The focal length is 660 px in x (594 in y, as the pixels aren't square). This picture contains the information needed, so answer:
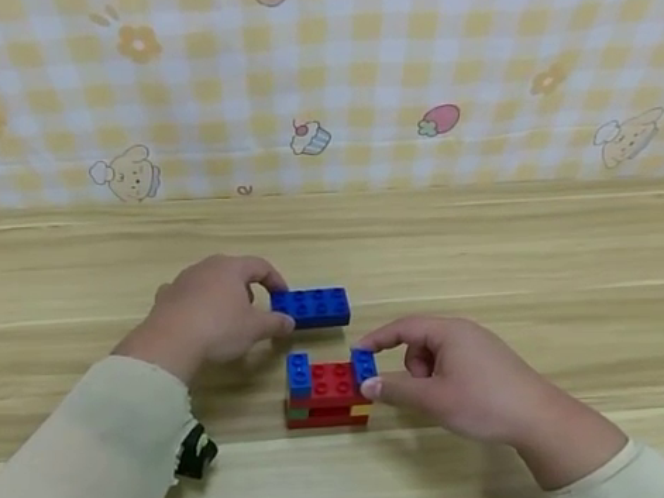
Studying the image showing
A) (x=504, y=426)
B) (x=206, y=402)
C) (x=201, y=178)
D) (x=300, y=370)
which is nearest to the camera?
(x=504, y=426)

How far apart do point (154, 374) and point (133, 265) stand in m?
0.25

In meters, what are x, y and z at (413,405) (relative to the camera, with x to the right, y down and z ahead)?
(0.055, 0.115, 0.430)

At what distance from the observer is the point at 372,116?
25.55 inches

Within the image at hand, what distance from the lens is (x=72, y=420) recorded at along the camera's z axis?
1.136 ft

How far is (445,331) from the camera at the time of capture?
439mm

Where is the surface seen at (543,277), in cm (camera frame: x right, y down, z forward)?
(19.7, 3.0, 62.4)

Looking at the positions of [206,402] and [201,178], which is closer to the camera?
[206,402]

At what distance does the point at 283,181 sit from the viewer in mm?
688

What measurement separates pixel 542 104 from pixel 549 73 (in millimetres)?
35

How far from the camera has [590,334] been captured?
22.97 inches

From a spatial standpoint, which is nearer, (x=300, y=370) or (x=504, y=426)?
(x=504, y=426)

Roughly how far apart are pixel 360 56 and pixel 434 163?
15.4cm

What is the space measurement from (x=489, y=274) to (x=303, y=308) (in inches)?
7.69

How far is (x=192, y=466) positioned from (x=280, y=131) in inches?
14.29

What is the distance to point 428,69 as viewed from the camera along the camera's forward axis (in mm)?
617

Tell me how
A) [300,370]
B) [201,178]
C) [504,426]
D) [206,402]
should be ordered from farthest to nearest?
[201,178], [206,402], [300,370], [504,426]

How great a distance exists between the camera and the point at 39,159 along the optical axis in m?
0.62

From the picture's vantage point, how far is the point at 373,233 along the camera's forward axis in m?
0.66

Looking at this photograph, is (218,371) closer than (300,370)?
No

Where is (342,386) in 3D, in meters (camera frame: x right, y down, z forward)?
(0.008, 0.112, 0.473)

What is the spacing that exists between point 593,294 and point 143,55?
45.7 cm

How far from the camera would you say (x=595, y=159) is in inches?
28.77
